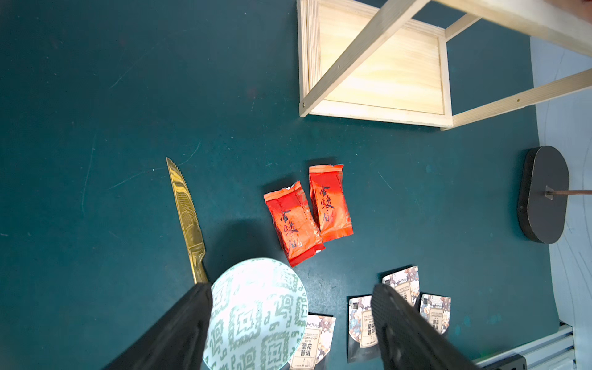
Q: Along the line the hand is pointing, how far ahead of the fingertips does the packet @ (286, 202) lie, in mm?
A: Around 172 mm to go.
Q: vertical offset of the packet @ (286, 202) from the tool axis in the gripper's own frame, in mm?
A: The up/down offset of the packet @ (286, 202) from the tool axis, in the tool frame, is 63 mm down.
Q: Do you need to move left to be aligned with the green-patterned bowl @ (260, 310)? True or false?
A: True.
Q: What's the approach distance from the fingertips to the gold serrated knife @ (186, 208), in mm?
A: Around 150 mm forward.
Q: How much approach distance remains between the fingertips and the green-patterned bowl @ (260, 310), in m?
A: Close to 0.103 m.
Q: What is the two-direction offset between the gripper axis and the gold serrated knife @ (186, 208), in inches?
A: In the end effector's frame, pointing the fingers straight at the gold serrated knife @ (186, 208) calls for a shift of 5.2 in to the left and 2.3 in down.
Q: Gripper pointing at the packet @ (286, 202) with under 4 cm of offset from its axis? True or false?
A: False.
